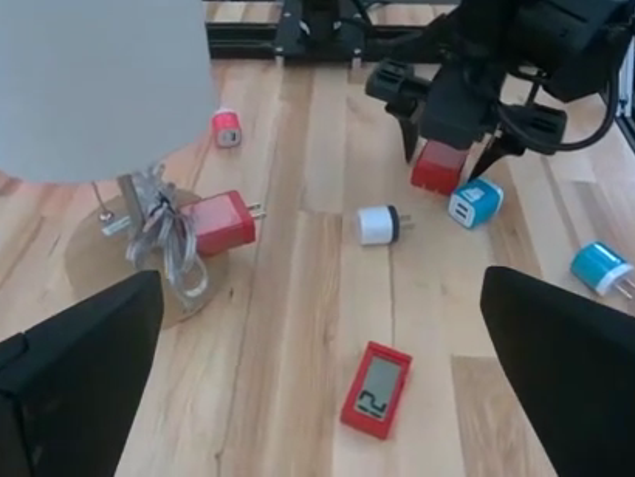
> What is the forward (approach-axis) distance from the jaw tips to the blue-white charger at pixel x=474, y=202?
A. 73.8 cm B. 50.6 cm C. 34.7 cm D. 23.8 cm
C
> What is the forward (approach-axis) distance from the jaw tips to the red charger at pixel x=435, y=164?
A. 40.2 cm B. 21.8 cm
A
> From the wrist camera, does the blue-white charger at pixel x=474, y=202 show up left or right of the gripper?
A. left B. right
B
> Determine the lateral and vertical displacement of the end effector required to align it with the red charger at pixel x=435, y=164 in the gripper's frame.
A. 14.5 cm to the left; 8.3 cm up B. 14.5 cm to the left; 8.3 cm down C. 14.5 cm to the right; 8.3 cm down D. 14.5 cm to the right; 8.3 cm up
C
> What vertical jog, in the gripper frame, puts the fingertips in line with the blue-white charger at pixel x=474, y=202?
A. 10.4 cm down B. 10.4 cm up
A
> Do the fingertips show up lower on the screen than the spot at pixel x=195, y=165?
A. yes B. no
A
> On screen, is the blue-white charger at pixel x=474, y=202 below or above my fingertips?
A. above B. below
A
